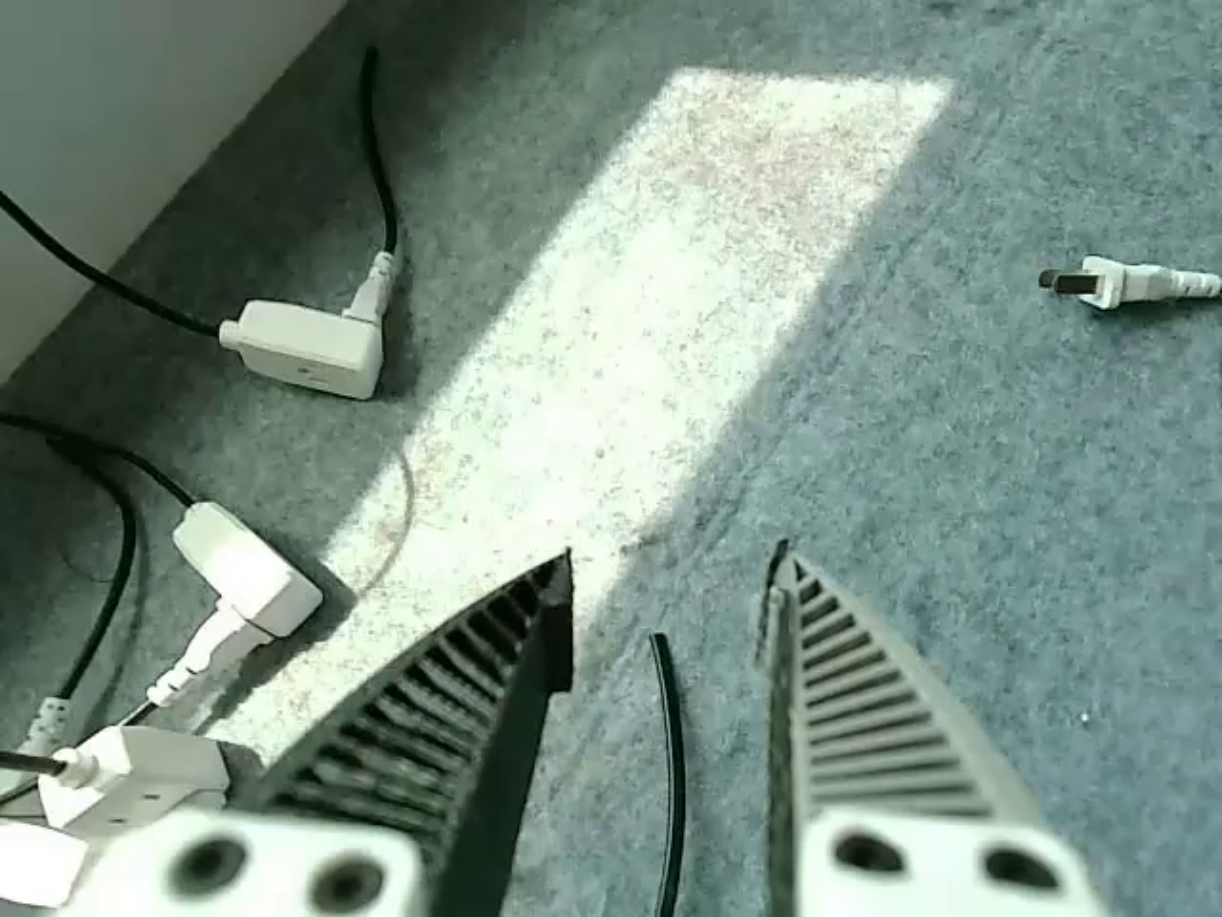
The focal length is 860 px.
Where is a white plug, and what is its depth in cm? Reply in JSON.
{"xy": [298, 344], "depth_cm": 30.9}
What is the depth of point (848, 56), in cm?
34.9
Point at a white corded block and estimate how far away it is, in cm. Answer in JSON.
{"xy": [128, 774], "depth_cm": 24.7}
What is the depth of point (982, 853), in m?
0.074
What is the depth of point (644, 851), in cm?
25.6
